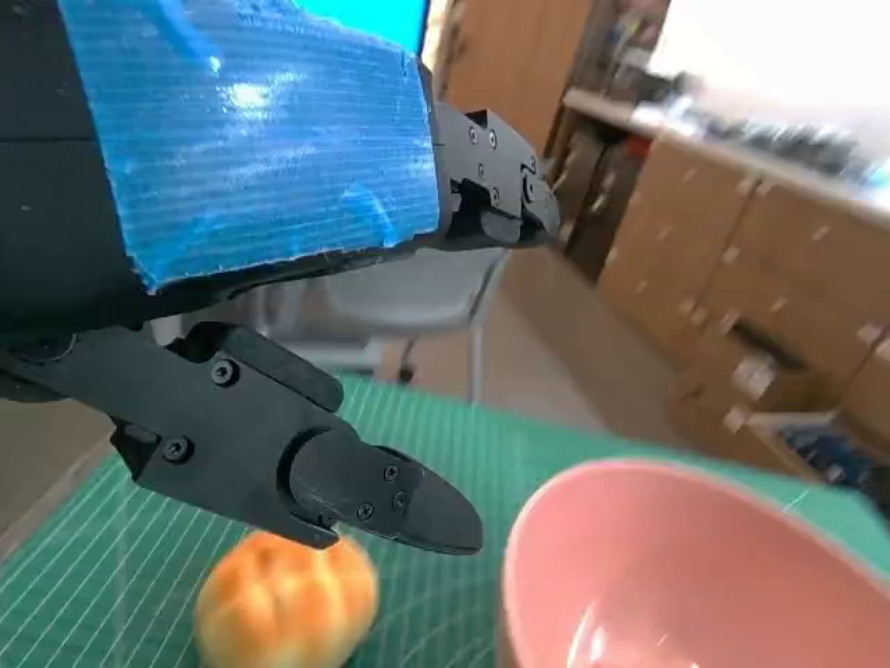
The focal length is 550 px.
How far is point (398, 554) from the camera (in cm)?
31.2
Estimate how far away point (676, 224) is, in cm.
225.8
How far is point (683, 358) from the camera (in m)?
2.135
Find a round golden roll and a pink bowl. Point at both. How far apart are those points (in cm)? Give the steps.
Round golden roll: at (282, 604), depth ≈ 22.1 cm
Pink bowl: at (641, 564), depth ≈ 29.2 cm
Offset in the image plane ≈ 17.3 cm
Depth offset = 29.2 - 22.1 = 7.1 cm
Straight-line distance = √(offset in the image plane² + depth offset²) = √(17.3² + 7.1²) = 18.7 cm
